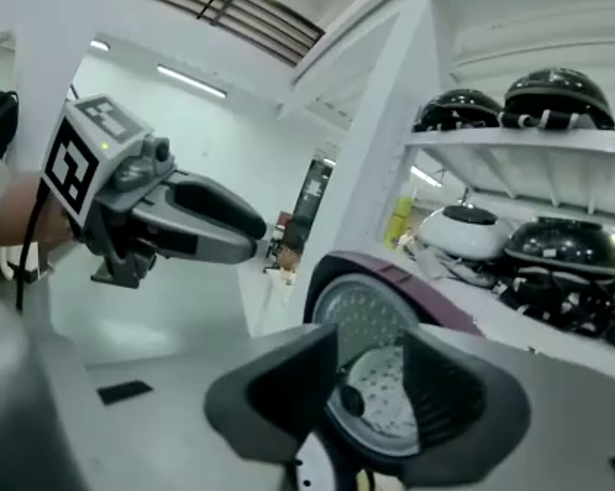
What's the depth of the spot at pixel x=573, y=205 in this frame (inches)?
17.9 in
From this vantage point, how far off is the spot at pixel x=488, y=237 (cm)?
45.4 cm
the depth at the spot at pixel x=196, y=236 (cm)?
16.8 cm
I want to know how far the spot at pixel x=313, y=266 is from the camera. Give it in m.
0.885 m
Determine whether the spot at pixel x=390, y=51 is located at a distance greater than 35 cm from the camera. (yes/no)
Yes
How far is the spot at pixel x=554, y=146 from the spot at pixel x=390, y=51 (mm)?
813 mm
